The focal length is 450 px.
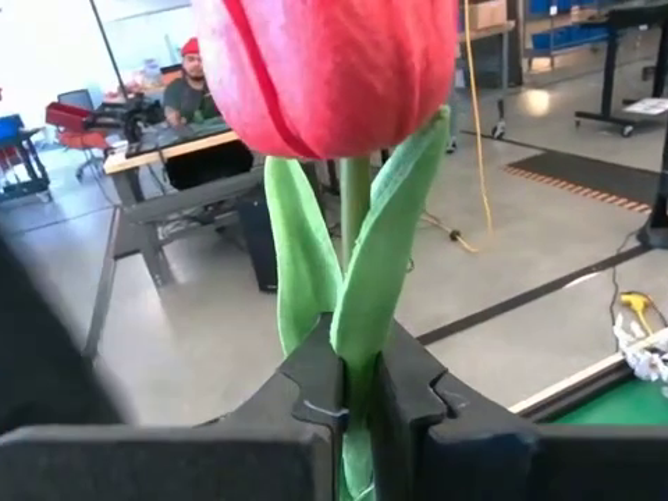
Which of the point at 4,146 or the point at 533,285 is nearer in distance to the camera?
the point at 533,285

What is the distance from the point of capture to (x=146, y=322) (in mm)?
2451

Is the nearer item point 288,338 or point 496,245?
point 288,338

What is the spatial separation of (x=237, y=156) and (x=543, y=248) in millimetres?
1850

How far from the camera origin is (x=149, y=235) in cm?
267.2

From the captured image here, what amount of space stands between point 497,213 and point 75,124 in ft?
12.289

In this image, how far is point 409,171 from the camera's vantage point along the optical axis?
0.082 meters

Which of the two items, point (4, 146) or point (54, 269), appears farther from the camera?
point (4, 146)

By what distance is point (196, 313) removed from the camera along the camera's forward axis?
8.006 feet

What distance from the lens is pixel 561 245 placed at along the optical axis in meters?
2.443

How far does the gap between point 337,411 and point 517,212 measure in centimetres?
303.7

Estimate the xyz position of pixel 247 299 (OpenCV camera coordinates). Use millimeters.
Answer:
(-490, 276, 2487)

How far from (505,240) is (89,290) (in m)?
2.617

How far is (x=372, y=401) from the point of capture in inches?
3.23

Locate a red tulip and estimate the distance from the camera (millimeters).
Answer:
[324, 77], 70 millimeters

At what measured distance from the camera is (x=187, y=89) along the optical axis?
2.917 m

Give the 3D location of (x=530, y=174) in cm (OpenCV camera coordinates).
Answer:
(141.2, -54.6, 333.5)

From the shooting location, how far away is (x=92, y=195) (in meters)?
4.680
